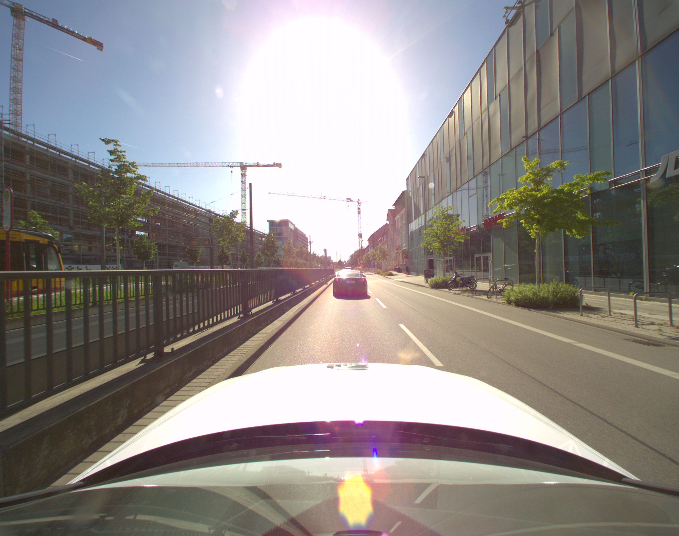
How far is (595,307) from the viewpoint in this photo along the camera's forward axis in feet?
29.0

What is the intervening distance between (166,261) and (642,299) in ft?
245

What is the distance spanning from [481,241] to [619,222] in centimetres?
1278

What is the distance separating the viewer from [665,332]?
5.77 metres

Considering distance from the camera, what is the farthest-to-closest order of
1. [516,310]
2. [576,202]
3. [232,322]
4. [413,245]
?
[413,245], [576,202], [516,310], [232,322]

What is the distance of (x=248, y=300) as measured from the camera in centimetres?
553

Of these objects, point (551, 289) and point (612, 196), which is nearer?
point (551, 289)

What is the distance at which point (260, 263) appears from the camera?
69947mm

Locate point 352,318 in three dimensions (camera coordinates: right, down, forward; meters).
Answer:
(0.26, 1.54, 7.58)

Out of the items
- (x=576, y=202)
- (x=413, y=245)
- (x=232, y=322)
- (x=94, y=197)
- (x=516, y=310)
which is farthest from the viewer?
(x=413, y=245)

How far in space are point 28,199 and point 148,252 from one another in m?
23.3

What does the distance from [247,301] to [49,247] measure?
46.9 feet

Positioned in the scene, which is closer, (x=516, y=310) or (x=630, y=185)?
(x=516, y=310)

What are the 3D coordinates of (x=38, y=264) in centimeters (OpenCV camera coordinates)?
(-1521, -9, 1264)

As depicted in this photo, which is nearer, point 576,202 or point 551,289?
point 551,289

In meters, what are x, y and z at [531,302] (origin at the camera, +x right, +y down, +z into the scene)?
(6.92, 1.31, 9.41)

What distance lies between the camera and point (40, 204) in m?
38.1

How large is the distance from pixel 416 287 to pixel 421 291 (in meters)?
4.64

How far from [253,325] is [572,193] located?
11831mm

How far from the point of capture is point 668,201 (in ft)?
35.0

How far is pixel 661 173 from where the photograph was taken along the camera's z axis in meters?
8.91

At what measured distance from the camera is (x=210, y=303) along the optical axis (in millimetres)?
4044

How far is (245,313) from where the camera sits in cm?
537
